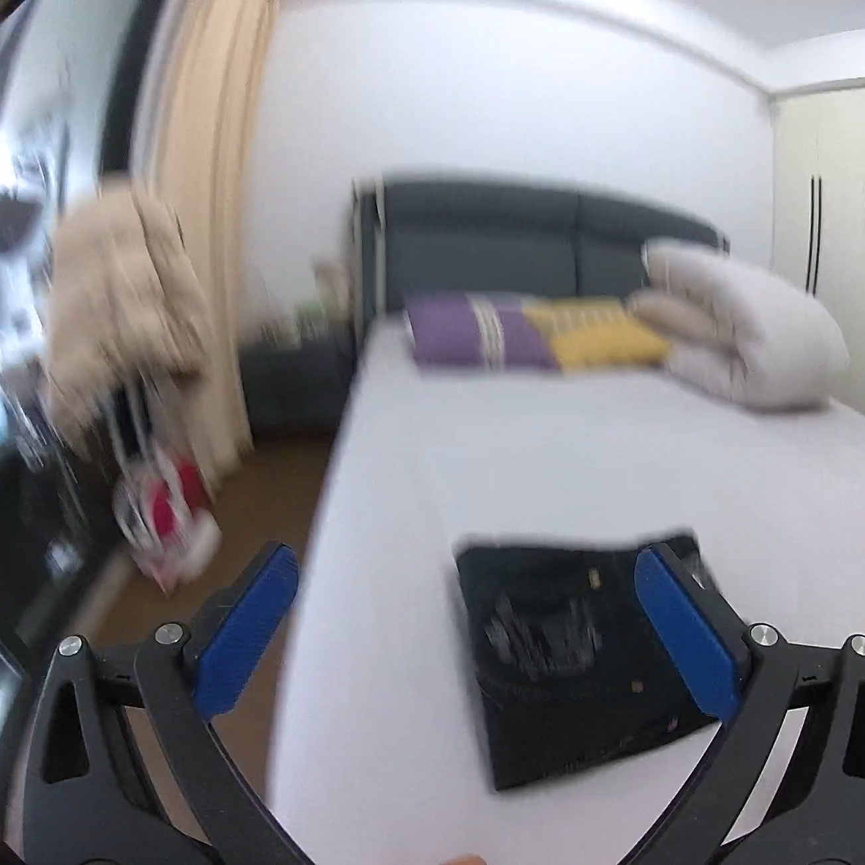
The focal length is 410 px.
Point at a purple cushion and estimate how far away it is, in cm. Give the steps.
Location: (454, 329)
Edges: (410, 327), (539, 332)
Apparent span = sqrt((539 - 410)^2 + (332 - 327)^2) = 129 px
Real span: about 46.6 cm
Distance = focal length * real span / apparent span = 410 * 46.6 / 129 = 148.1 cm
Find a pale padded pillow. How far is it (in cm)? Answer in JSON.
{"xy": [786, 358], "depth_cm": 99.6}
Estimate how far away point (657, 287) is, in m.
1.589
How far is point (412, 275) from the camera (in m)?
2.020
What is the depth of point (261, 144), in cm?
156.3
